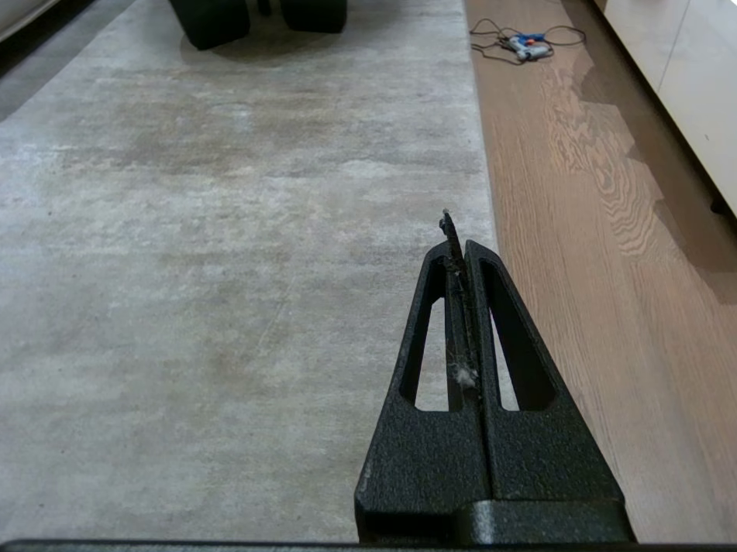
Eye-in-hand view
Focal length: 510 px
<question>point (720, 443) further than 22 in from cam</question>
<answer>yes</answer>
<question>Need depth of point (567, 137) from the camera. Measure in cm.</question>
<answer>approx. 135.8 cm</answer>
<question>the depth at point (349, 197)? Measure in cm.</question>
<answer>approx. 124.2 cm</answer>
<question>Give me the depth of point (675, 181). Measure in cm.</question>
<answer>approx. 119.1 cm</answer>
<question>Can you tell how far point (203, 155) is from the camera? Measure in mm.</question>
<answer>approx. 1413 mm</answer>
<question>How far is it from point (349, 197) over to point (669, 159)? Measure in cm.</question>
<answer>approx. 84.8 cm</answer>
